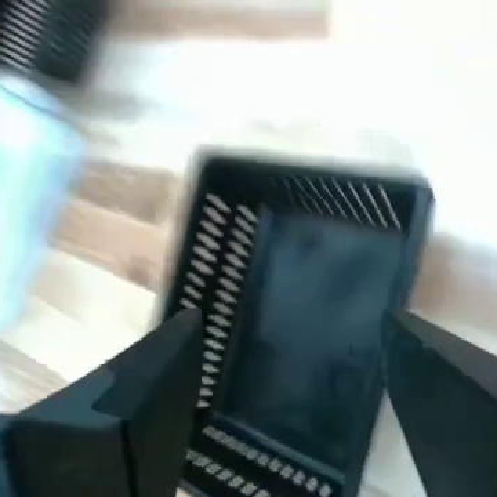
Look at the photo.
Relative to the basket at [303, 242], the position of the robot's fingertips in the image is lower.
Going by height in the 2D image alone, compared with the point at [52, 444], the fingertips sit higher.
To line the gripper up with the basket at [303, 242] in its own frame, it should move 1.9 cm right and 2.8 cm down.
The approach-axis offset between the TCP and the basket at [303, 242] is 14.3 cm.
